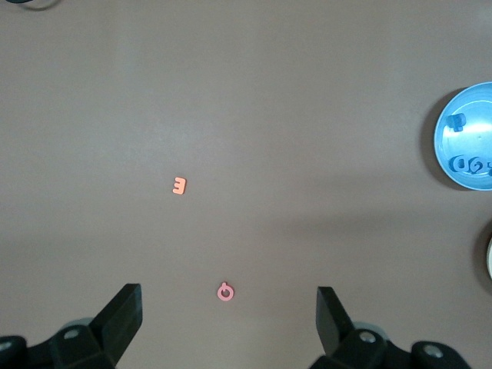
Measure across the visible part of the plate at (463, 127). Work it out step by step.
Real size ≈ 17.5 cm
Edge pixels: (463, 91), (463, 185)
Size in pixels = 185 − 91 = 94 px
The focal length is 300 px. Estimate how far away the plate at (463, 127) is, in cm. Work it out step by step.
Depth = focal length × real size / size in pixels = 300 × 17.5 / 94 = 55.9 cm
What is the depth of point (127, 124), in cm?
58.8
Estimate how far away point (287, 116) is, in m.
0.58
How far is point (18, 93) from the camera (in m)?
0.59
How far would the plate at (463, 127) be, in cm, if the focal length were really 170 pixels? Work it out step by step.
Depth = focal length × real size / size in pixels = 170 × 17.5 / 94 = 31.6 cm
